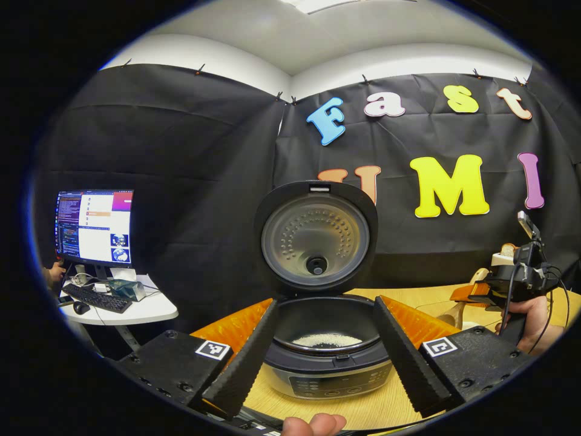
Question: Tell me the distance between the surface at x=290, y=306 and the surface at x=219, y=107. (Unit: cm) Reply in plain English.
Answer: The surface at x=290, y=306 and the surface at x=219, y=107 sit about 102.6 cm from each other.

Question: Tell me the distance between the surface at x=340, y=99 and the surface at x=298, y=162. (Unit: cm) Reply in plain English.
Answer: The surface at x=340, y=99 and the surface at x=298, y=162 sit about 49.3 cm from each other.

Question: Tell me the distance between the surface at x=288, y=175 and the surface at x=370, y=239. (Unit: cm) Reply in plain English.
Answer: The surface at x=288, y=175 and the surface at x=370, y=239 sit about 76.1 cm from each other.

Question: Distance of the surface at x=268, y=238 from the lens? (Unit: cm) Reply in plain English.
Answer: The surface at x=268, y=238 appears at a camera distance of 32.2 cm.

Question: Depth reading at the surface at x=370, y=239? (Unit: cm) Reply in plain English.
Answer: The camera is separated from the surface at x=370, y=239 by 31.6 cm.

